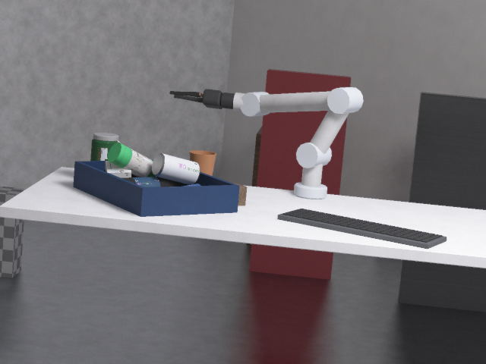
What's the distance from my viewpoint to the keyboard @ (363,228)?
327 cm
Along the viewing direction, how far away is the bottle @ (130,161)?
348 cm
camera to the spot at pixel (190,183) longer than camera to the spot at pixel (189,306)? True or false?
false
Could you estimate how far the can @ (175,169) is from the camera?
346 cm
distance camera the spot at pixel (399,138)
618 cm
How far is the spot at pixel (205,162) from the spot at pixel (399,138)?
267 cm
